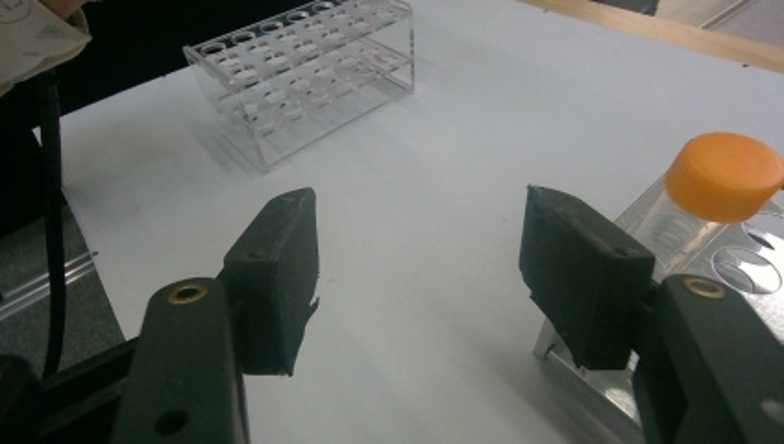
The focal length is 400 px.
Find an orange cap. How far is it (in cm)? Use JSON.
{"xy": [725, 172], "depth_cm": 9.2}
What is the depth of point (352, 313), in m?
0.217
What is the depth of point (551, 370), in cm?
18.9
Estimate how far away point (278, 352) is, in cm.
7.7
